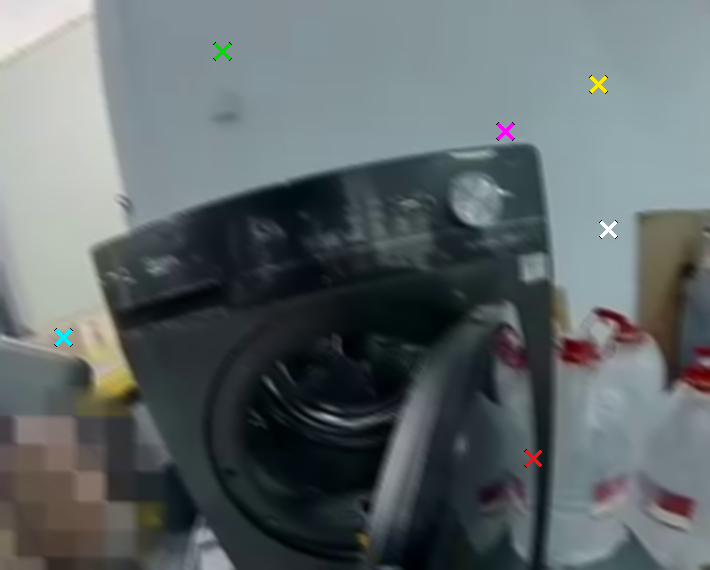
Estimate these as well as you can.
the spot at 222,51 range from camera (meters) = 1.16
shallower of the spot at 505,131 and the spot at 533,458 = spot at 533,458
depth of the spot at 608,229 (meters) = 1.27
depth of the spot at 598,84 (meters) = 1.21
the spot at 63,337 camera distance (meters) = 1.32
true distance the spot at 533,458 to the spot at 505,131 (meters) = 1.07
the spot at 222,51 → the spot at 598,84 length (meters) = 1.27
